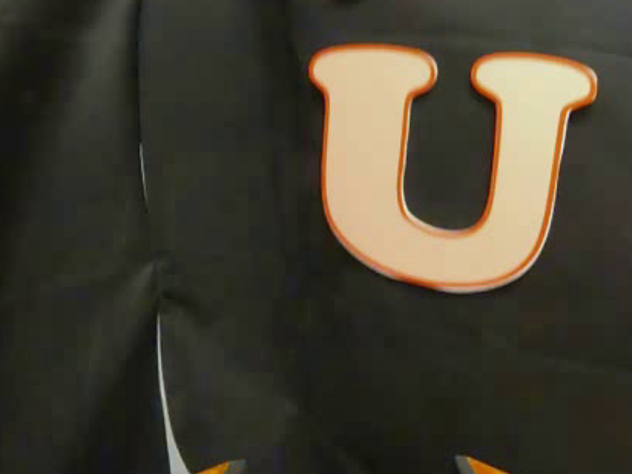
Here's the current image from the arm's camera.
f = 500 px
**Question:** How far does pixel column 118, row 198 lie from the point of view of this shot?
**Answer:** Approx. 72.5 cm

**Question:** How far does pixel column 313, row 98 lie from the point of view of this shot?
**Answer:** Approx. 64.7 cm

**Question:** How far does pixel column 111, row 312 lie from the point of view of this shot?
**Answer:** Approx. 71.4 cm

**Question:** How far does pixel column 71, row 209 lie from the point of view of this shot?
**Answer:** Approx. 64.0 cm

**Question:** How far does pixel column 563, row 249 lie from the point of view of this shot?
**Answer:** Approx. 49.4 cm

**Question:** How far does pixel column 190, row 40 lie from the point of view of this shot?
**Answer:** Approx. 70.8 cm

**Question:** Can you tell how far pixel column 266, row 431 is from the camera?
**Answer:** Approx. 83.6 cm

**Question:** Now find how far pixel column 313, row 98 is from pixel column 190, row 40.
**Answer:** Approx. 24.9 cm

